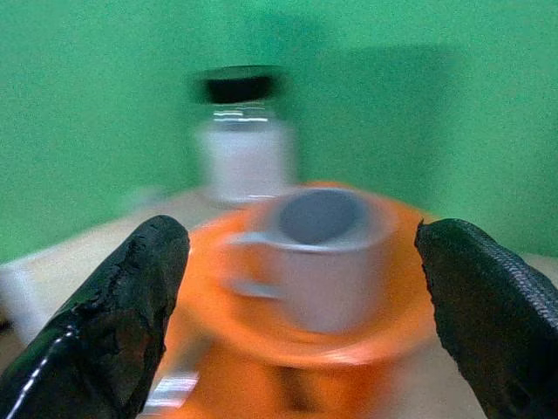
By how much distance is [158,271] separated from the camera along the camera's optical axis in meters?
0.078

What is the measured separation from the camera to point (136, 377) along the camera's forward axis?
0.227ft

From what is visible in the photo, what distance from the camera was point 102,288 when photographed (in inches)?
2.52

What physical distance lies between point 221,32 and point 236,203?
0.693ft

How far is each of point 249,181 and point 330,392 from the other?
255 mm

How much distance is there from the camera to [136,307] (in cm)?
6.8

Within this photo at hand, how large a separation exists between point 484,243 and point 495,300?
14 millimetres

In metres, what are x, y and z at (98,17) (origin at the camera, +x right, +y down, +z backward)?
(-0.181, -0.188, -0.351)

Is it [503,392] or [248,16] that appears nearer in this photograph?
[503,392]

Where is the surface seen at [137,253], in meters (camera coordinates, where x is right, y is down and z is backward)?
(-0.030, 0.010, -0.075)

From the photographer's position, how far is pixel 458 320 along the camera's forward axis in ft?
0.263

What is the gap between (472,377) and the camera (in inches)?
2.97

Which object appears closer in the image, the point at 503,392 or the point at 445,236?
the point at 503,392

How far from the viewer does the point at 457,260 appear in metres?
0.080

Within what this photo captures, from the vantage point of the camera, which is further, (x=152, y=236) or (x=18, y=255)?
(x=18, y=255)

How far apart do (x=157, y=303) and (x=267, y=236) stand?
0.152 meters

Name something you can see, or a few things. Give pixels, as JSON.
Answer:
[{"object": "grey mug", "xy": [323, 252]}]

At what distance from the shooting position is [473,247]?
3.05 inches
